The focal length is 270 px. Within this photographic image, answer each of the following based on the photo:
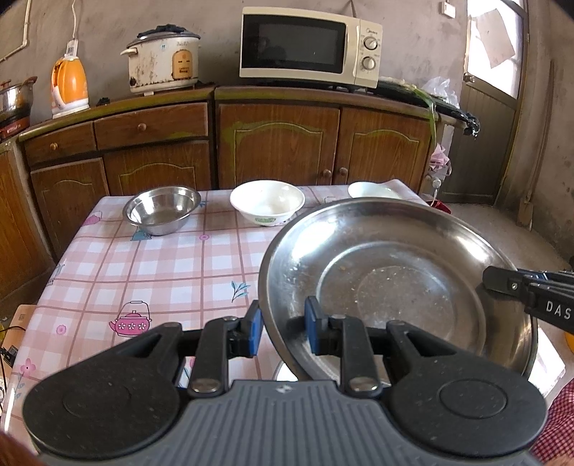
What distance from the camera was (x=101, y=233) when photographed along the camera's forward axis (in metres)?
0.485

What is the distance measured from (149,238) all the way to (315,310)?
0.468 metres

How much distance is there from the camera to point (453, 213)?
1651 millimetres

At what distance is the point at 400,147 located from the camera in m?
0.842

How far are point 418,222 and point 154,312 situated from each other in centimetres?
36.3

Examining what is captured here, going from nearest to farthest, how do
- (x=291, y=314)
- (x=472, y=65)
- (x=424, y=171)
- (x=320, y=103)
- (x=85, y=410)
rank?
(x=85, y=410) → (x=291, y=314) → (x=320, y=103) → (x=424, y=171) → (x=472, y=65)

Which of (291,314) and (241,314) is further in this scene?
(241,314)

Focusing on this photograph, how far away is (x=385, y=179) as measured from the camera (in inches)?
35.95

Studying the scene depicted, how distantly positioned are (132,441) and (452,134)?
1858mm

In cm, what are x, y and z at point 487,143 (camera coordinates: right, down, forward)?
(155.9, -77.7, 151.2)

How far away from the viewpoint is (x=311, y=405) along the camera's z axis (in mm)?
54

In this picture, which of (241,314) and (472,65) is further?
(472,65)

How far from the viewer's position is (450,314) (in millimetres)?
173

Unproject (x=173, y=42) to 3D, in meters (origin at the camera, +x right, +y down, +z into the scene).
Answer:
(-0.378, -0.679, 0.645)

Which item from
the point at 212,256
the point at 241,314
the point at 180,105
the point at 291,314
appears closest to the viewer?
the point at 291,314

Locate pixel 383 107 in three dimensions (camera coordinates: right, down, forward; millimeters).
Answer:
(319, -450, 748)

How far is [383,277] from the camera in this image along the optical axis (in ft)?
0.646

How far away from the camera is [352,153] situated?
0.836 meters

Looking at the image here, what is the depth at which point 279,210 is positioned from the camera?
58.5cm

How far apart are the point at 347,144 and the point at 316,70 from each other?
27.0 cm

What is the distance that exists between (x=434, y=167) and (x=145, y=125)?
3.897 feet

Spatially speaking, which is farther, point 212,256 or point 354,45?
point 354,45

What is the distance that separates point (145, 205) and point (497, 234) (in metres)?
2.080
